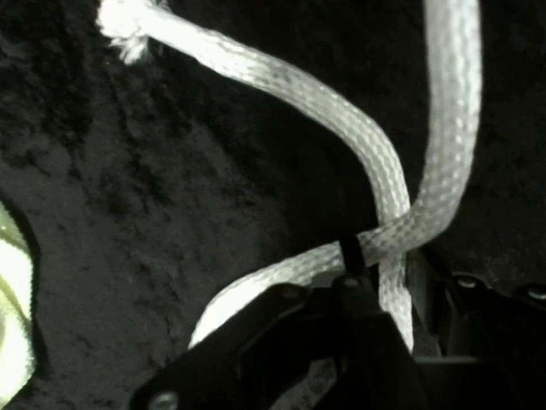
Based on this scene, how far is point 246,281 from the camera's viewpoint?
7.37 inches

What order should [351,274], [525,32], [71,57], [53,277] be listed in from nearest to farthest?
[351,274]
[525,32]
[71,57]
[53,277]

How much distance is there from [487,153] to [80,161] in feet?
0.563

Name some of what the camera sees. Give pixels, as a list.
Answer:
- rope (336, 116)

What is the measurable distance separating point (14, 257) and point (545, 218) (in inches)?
9.06

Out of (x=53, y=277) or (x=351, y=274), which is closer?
(x=351, y=274)

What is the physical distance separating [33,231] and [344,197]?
0.141 meters

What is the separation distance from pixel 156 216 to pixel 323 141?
0.081m

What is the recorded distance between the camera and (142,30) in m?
0.168

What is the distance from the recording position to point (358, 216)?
0.586ft

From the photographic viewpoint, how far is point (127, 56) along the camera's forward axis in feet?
0.570

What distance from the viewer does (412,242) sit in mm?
147

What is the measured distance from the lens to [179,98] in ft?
0.576

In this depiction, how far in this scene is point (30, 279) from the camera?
7.85 inches

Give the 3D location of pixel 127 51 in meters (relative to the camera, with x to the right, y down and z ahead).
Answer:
(-0.058, -0.061, 0.173)

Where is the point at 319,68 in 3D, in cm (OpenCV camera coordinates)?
(1.9, -5.4, 16.5)

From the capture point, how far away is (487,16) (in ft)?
0.501

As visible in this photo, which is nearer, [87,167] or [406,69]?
[406,69]
